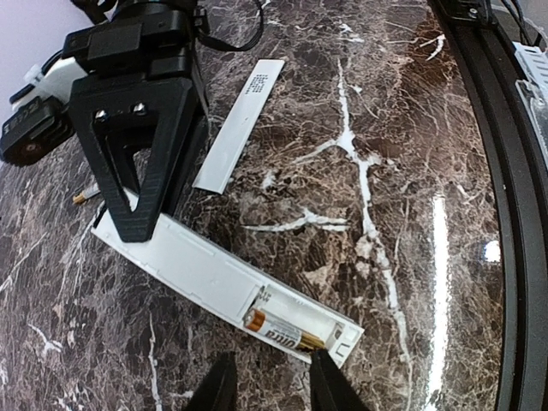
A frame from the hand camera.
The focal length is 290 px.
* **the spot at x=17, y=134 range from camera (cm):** 13
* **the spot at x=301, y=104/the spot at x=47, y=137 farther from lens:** spot at x=301, y=104
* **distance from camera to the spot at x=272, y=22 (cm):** 31
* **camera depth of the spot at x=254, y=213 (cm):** 21
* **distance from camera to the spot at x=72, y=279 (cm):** 23
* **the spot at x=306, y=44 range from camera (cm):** 28
